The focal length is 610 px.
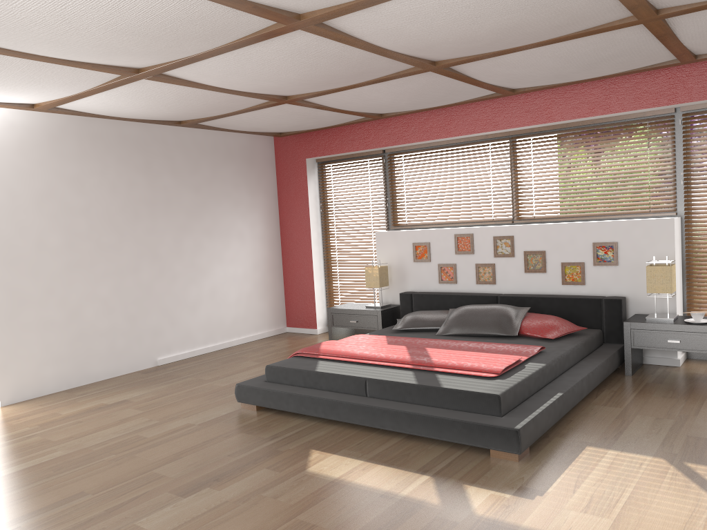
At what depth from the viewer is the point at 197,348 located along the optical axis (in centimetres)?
656

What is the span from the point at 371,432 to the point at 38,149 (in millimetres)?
3726

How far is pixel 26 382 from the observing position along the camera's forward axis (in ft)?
16.8

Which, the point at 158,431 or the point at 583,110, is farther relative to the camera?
the point at 583,110

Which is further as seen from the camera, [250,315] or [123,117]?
[250,315]

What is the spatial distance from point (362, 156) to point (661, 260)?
3.40 m

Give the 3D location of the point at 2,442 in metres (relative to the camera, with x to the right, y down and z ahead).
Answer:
(-2.35, 1.18, 4.09)

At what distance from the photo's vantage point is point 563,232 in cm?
541

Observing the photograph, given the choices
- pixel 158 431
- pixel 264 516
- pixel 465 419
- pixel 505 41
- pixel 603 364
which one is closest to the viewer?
pixel 264 516

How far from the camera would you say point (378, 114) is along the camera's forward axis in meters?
6.15

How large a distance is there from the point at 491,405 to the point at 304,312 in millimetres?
4250

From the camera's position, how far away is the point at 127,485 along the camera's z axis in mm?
3256

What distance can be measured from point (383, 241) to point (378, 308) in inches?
30.3

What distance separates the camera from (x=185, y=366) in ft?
19.9

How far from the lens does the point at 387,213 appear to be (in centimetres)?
686

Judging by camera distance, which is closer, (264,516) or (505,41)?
(264,516)

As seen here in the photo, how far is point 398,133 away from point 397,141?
0.09 meters

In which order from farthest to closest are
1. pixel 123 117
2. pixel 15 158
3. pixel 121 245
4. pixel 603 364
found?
1. pixel 121 245
2. pixel 123 117
3. pixel 15 158
4. pixel 603 364

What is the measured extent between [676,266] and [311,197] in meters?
3.99

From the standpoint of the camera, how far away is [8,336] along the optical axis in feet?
16.5

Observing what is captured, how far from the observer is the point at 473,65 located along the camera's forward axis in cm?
433

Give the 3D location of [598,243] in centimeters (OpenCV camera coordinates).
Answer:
(209, -18, 523)

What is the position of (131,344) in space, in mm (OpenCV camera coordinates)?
(-2149, 772, 5927)
